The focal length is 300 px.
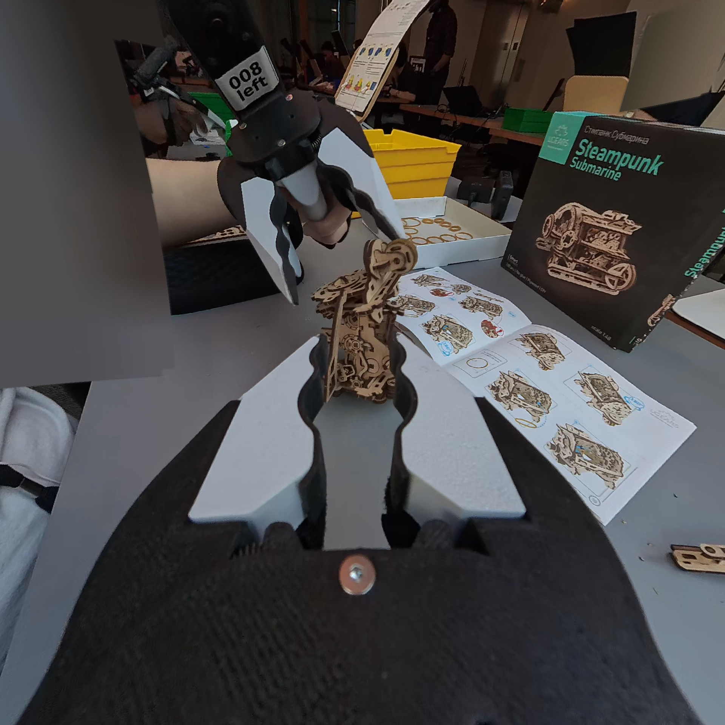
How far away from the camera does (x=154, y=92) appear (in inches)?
26.15

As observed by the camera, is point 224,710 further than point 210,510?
No

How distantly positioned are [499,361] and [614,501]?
4.93 inches

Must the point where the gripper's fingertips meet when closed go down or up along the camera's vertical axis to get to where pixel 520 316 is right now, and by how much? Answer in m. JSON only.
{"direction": "up", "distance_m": 0.037}

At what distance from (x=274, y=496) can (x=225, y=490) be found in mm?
11

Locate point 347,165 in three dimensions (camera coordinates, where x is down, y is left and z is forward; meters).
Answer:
(-0.130, 0.010, 0.202)

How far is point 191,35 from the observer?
0.564 feet

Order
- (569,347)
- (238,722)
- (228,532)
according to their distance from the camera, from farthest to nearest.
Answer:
1. (569,347)
2. (228,532)
3. (238,722)

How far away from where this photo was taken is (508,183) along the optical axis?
547 mm

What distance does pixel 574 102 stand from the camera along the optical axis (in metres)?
1.69

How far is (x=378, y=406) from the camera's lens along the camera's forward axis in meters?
0.24

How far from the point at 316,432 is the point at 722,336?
1.544 ft

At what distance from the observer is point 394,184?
0.54m

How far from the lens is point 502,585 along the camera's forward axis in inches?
1.92

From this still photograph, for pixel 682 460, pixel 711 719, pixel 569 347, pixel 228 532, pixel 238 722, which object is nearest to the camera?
pixel 238 722

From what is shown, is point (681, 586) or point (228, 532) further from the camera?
point (681, 586)

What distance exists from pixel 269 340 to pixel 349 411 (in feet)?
0.38

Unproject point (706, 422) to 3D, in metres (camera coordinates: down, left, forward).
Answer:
(0.048, -0.277, 0.244)

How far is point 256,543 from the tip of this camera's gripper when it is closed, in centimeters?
10.4

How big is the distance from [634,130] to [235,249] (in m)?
0.41

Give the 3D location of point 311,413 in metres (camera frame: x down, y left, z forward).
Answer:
(0.018, 0.018, 0.107)

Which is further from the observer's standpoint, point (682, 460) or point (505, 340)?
point (505, 340)

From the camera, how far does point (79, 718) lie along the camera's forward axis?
37mm

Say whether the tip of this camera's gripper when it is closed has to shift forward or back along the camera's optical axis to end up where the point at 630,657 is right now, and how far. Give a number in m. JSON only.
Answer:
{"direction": "back", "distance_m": 0.109}

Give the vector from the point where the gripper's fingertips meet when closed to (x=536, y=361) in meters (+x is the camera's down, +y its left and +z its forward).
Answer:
(0.012, -0.159, 0.123)

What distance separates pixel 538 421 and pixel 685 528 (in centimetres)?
9.6

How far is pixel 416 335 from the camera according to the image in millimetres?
285
